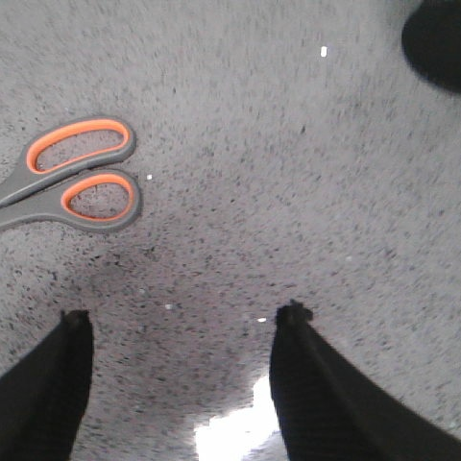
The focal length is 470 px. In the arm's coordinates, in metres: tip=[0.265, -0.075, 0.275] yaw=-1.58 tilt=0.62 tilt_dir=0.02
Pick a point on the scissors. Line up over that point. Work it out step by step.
Scissors: at (26, 197)
Where the gripper would land: (179, 341)
Offset right in the picture ~ -0.101 m
Offset up in the picture ~ 0.087 m
Picture right, in the arm's axes = (cos(yaw), sin(yaw)) = (cos(-1.58), sin(-1.58)) = (-0.009, -1.000)
Picture up, in the arm's axes = (-sin(yaw), cos(yaw)) = (1.000, -0.009)
Move = offset right * picture right + offset up * picture up = -0.101 * (-0.009, -1.000) + 0.087 * (1.000, -0.009) = (0.088, 0.100) m
Goal = tip + move = (0.265, -0.075) + (0.088, 0.100) = (0.353, 0.025) m
Length of the move = sqrt(0.088**2 + 0.100**2) = 0.133 m
Already lined up (within 0.02 m)? 0.133 >= 0.02, so no
